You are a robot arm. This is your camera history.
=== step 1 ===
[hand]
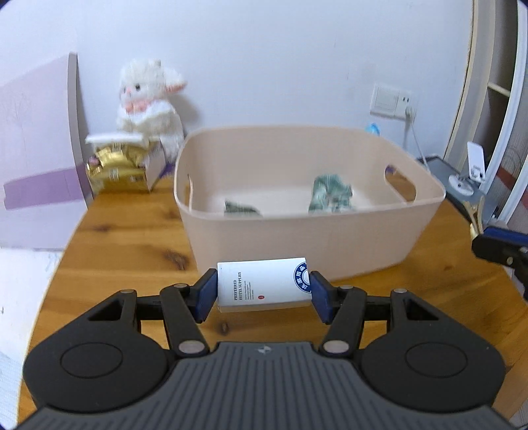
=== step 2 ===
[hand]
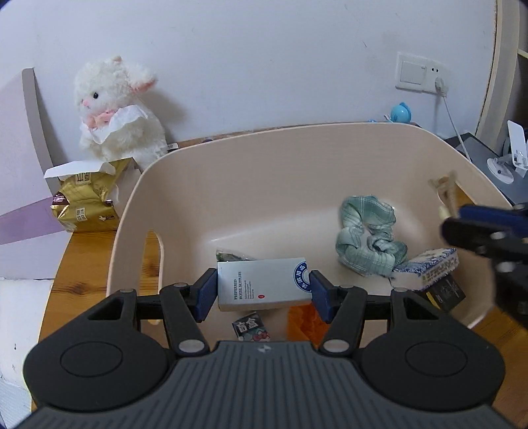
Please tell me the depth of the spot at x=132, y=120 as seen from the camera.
In this image, the depth of the spot at x=132, y=120 is roughly 304 millimetres.
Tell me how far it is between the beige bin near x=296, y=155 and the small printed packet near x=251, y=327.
The distance from the beige bin near x=296, y=155 to the small printed packet near x=251, y=327 is 158 millimetres.
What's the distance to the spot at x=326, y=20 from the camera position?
In camera coordinates, the spot at x=326, y=20 has a depth of 333 millimetres.
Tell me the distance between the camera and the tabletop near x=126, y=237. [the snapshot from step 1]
The tabletop near x=126, y=237 appears at a camera distance of 306 millimetres.
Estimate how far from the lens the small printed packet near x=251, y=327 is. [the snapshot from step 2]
The depth of the small printed packet near x=251, y=327 is 177 millimetres.
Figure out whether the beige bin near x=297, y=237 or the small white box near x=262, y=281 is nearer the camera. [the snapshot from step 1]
Looking at the small white box near x=262, y=281 and the beige bin near x=297, y=237, what sits nearer the lens is the small white box.
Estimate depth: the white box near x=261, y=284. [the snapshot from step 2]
The camera sees the white box near x=261, y=284 at a depth of 140 millimetres.
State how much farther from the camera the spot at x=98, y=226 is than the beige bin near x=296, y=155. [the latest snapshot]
The extra depth of the spot at x=98, y=226 over the beige bin near x=296, y=155 is 61 millimetres.
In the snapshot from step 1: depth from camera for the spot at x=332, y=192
The spot at x=332, y=192 lies at roughly 353 millimetres from the camera.
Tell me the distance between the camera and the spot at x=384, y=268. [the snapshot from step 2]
The depth of the spot at x=384, y=268 is 206 millimetres.
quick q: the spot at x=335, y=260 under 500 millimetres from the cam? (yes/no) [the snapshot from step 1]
yes
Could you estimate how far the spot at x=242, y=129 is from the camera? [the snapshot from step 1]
The camera sees the spot at x=242, y=129 at a depth of 321 millimetres.
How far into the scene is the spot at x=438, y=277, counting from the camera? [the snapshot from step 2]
From the lens, the spot at x=438, y=277 is about 175 millimetres away.
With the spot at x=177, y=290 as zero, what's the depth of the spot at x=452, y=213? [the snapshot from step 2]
Depth-wise, the spot at x=452, y=213 exceeds the spot at x=177, y=290 by 102 millimetres.
